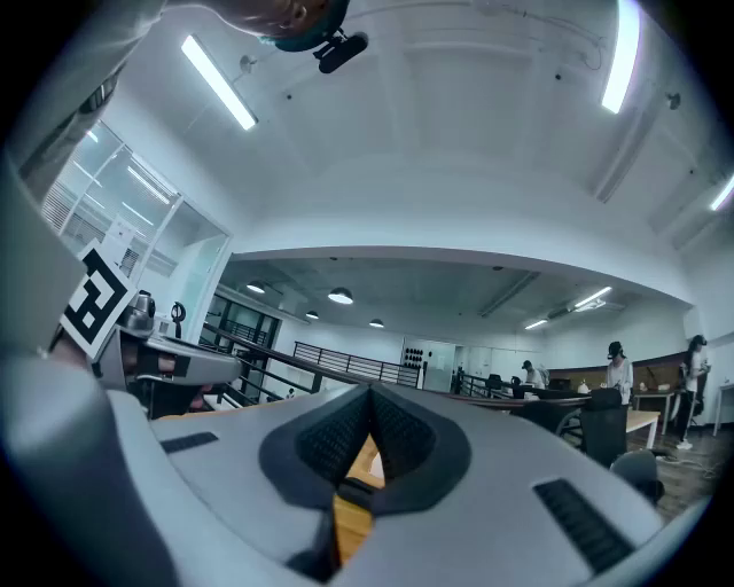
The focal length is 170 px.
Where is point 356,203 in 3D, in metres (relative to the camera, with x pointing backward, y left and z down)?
(-1.876, 0.167, -1.117)

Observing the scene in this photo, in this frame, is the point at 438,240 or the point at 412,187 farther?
the point at 412,187

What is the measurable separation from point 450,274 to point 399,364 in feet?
11.383

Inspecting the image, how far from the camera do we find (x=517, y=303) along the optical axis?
382.1 centimetres

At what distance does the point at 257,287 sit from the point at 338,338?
330.5 centimetres

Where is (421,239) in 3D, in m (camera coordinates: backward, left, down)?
(-1.478, -0.459, -0.537)

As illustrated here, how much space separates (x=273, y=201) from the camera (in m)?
2.296

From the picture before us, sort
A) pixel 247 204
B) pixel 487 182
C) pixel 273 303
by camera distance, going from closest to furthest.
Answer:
1. pixel 487 182
2. pixel 247 204
3. pixel 273 303

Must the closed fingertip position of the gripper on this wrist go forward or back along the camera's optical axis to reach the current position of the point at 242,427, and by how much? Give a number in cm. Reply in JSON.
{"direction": "back", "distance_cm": 5.8}

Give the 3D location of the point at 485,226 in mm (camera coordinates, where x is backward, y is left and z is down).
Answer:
(-1367, -1069, -672)

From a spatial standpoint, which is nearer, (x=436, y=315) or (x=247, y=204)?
(x=247, y=204)

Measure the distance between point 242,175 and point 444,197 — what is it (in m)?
2.655

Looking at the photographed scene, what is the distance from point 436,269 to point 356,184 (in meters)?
2.368

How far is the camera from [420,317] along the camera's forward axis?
18.312 ft

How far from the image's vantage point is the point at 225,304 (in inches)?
174.91

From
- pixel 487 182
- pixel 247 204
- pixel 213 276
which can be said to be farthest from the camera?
pixel 247 204

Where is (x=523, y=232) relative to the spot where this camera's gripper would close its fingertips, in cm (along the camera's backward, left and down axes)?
(-114.2, -143.7, -67.7)

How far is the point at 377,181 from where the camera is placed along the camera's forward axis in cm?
191.3

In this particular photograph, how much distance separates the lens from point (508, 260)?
1.274 m

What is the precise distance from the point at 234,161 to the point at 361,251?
2172 millimetres

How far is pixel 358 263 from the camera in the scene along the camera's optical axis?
3826 millimetres

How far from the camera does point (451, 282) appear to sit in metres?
3.792

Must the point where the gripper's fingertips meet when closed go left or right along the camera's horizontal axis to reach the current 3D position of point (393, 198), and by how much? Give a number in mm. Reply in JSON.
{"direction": "right", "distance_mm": 268}

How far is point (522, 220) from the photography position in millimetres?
1289

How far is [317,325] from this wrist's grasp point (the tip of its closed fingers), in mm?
6907

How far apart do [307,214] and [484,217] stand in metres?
2.033

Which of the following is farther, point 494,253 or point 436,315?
point 436,315
